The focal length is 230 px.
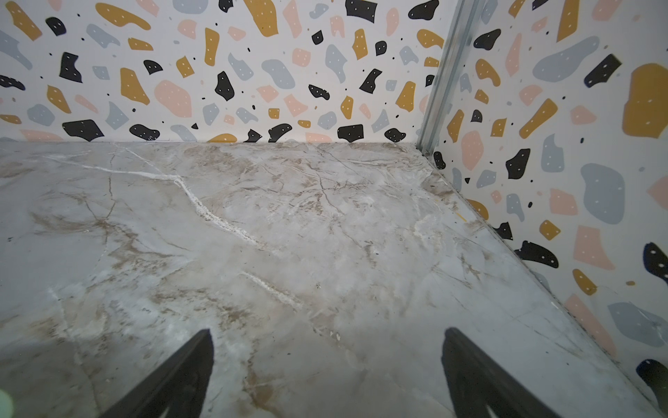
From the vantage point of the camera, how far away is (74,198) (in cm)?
28.6

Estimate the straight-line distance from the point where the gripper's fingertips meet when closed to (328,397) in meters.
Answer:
0.094

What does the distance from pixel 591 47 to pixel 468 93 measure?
166 millimetres

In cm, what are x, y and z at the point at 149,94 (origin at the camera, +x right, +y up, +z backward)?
(-31.3, 18.0, -40.8)

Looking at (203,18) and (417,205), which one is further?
(203,18)

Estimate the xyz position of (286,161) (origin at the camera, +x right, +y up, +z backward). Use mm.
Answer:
(-72, 68, -391)

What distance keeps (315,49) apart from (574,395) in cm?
48.6

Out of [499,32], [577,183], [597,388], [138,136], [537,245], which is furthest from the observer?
[138,136]

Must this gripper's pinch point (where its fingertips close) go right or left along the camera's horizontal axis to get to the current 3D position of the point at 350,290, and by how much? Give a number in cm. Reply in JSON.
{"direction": "right", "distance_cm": 2.1}

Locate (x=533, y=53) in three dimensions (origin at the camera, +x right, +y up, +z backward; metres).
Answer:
(0.266, 0.185, -0.305)

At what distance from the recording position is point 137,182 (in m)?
0.320

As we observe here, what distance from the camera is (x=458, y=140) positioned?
17.24 inches

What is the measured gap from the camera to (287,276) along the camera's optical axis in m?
0.225

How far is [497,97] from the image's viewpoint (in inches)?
14.08

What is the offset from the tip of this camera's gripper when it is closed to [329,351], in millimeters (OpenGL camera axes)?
(1, -54, -84)

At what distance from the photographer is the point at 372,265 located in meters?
0.242

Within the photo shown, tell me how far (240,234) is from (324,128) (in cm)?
29.6

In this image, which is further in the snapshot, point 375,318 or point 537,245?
point 537,245

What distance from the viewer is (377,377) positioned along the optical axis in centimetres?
16.8

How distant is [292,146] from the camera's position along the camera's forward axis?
431 millimetres

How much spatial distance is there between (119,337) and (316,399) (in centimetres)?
15.3

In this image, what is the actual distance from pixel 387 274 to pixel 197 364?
0.185 meters

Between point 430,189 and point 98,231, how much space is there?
415 mm

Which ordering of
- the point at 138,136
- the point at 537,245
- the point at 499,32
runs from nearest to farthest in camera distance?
the point at 537,245
the point at 499,32
the point at 138,136

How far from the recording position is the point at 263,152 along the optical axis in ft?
1.337

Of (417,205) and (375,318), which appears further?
(417,205)

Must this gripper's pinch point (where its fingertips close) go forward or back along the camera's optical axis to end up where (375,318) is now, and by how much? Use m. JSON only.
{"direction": "forward", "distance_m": 0.106}
